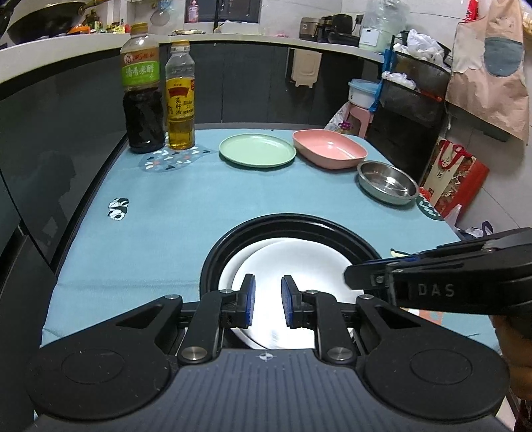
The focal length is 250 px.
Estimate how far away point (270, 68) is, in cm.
148.4
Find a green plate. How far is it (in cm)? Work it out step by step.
Position in the image: (255, 150)
Edges: (219, 149), (296, 151)
Size in the image = sqrt((296 - 219)**2 + (151 - 149)**2) = 77 px
Real size ~ 14.7 cm
Distance = focal length * real size / size in the image = 250 * 14.7 / 77 = 47.7 cm
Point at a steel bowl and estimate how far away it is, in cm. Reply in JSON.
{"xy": [385, 182], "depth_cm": 43.7}
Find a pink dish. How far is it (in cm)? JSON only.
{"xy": [322, 143], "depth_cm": 51.9}
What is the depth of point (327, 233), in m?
0.253
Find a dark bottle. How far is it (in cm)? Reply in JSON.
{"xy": [143, 98], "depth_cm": 37.3}
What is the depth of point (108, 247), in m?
0.258
